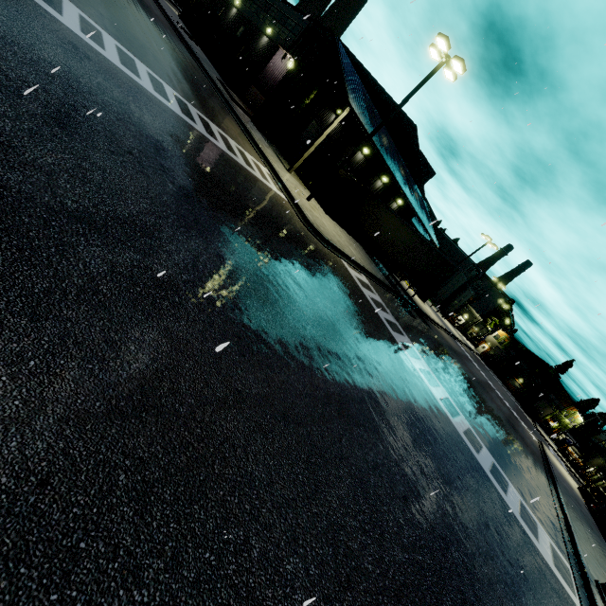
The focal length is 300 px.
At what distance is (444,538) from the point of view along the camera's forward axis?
18.1 ft

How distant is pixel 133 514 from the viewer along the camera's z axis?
230 cm

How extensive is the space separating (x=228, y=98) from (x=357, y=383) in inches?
908

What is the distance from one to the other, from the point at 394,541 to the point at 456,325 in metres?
67.1

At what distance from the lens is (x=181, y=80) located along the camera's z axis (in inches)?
567

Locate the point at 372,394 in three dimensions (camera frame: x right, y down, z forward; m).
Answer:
(1.68, 2.21, 7.33)

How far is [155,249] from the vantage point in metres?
4.60

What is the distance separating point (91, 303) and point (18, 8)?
7937mm

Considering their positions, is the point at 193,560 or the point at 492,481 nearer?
the point at 193,560

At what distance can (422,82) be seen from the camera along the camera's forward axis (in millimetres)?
15539

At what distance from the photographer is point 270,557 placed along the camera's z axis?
2.88 m

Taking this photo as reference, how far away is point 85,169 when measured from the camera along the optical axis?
15.0ft

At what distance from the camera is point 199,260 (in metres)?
5.32

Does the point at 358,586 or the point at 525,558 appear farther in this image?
the point at 525,558

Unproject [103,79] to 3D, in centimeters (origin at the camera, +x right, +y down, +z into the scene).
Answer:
(-486, -546, 738)

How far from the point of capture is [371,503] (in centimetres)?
457

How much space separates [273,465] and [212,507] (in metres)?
0.97

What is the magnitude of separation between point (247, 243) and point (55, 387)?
554cm

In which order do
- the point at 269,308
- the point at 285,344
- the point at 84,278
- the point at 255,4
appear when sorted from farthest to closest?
1. the point at 255,4
2. the point at 269,308
3. the point at 285,344
4. the point at 84,278

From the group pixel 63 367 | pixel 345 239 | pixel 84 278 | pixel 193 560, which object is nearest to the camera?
pixel 193 560

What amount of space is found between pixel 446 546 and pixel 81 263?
721 centimetres

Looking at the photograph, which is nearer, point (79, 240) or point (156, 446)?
point (156, 446)

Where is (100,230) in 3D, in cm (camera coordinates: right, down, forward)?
(-266, -95, 398)
